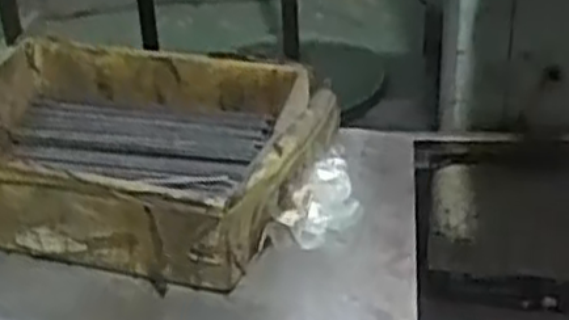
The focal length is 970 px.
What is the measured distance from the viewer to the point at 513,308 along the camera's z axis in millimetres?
1571

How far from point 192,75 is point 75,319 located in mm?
225

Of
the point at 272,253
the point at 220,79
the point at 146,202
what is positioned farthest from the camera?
the point at 220,79

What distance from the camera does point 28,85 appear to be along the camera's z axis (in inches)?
30.09

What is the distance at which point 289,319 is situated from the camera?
1.936 feet

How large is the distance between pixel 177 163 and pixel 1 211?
5.17 inches

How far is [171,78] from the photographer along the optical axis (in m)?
0.736

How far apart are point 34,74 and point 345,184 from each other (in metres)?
0.272

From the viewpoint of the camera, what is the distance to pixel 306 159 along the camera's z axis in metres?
0.669

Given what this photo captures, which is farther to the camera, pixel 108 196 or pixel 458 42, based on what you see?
pixel 458 42

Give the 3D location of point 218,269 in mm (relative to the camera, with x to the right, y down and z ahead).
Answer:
(-41, 67, 597)

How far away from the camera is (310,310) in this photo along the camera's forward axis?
1.963ft

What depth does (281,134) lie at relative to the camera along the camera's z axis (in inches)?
24.52

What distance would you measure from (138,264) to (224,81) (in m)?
0.171

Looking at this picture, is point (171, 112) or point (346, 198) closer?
point (346, 198)

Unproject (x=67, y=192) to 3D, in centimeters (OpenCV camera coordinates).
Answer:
(-13.4, 2.0, 59.8)

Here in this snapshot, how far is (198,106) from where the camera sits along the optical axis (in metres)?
0.753

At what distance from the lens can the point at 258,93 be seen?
716mm

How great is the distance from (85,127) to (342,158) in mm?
201

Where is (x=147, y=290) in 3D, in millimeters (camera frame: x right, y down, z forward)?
(-86, 82, 611)

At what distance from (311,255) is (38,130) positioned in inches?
9.75

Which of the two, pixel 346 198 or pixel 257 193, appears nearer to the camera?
pixel 257 193

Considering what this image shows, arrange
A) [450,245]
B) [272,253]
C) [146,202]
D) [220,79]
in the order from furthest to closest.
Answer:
1. [450,245]
2. [220,79]
3. [272,253]
4. [146,202]
